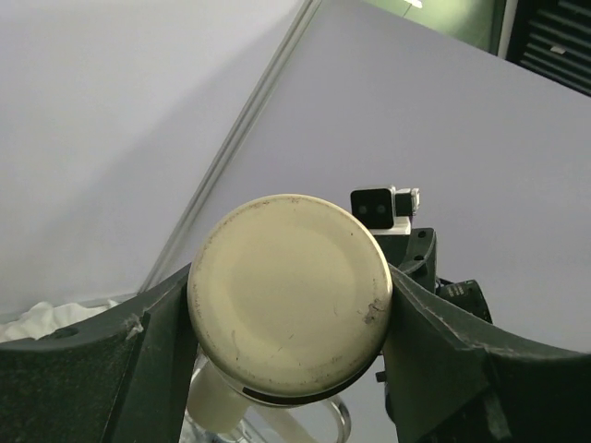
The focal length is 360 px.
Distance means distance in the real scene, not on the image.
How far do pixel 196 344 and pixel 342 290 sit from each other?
59 mm

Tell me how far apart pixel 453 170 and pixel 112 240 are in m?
0.768

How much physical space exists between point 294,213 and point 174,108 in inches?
28.79

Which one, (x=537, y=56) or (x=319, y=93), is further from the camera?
(x=537, y=56)

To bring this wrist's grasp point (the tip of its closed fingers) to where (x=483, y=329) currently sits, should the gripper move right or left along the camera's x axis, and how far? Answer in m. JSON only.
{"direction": "right", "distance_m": 0.046}

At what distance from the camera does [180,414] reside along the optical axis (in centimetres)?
11.5

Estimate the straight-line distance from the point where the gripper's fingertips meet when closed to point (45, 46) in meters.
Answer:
0.591

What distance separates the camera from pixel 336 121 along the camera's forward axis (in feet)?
2.666

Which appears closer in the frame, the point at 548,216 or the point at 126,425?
the point at 126,425

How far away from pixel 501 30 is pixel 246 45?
2.499 meters

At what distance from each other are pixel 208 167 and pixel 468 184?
624mm

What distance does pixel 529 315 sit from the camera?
24.61 inches

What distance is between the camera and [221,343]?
100 mm

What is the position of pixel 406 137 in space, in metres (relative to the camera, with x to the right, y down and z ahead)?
(0.224, -0.182, 0.737)

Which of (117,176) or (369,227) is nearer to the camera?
(369,227)

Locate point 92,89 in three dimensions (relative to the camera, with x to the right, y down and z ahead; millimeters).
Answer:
(-349, -233, 604)

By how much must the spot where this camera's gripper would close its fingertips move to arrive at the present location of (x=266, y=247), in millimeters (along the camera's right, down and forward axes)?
(-6, -12, -38)

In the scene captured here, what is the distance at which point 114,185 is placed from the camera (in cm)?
75.2

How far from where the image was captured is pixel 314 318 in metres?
0.103

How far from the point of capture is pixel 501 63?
2.163ft

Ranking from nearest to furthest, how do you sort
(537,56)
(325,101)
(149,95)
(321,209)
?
(321,209) → (149,95) → (325,101) → (537,56)

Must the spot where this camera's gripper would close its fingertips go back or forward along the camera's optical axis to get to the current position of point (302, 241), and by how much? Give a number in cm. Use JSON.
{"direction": "back", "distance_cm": 3.6}

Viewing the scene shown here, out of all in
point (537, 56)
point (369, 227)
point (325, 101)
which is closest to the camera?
point (369, 227)

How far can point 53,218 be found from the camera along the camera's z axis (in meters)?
0.689

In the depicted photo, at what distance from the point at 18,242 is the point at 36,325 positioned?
0.538 ft

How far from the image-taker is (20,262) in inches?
27.33

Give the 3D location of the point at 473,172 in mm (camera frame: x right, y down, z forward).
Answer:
(332, -103, 675)
